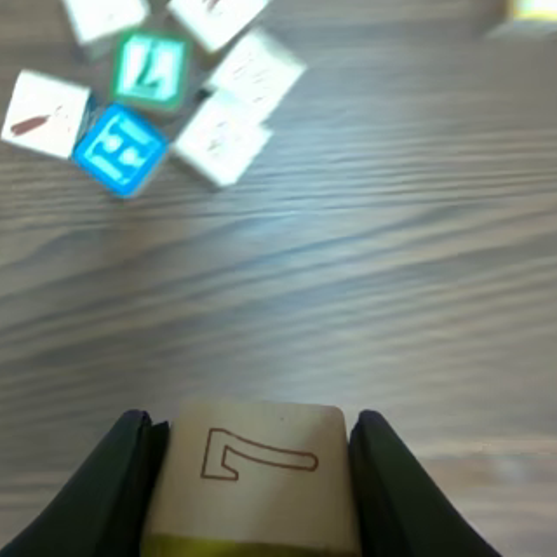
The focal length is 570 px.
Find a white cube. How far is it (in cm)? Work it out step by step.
Pixel: (47, 114)
Opposite edges: (11, 104), (84, 127)
Apparent size = √((84 − 11)² + (127 − 104)²) = 77 px
Real size ≈ 3.2 cm
Depth = focal length × real size ÷ apparent size = 570 × 3.2 ÷ 77 = 23.7 cm
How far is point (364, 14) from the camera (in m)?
0.277
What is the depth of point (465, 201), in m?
0.285
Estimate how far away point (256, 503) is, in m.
0.078
